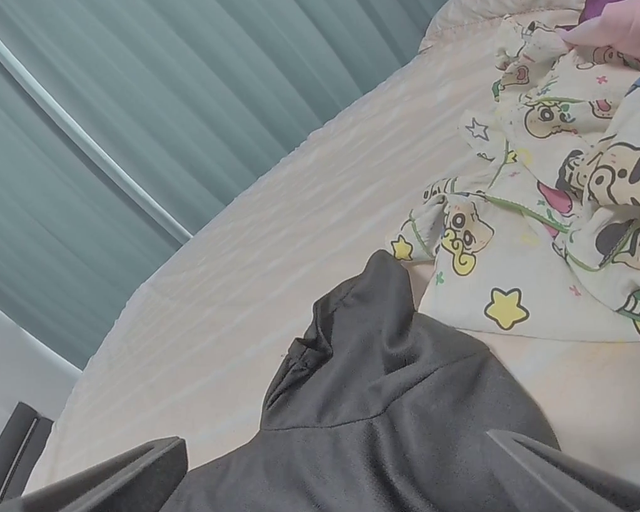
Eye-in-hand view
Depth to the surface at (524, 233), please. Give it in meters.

~0.165 m

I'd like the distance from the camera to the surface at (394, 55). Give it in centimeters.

~124.2 cm

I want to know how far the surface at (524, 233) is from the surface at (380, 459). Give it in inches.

~5.7 in

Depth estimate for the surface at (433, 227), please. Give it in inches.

~8.2 in

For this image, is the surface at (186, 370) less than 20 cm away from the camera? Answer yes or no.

No

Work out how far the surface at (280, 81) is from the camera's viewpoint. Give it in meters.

~1.264 m

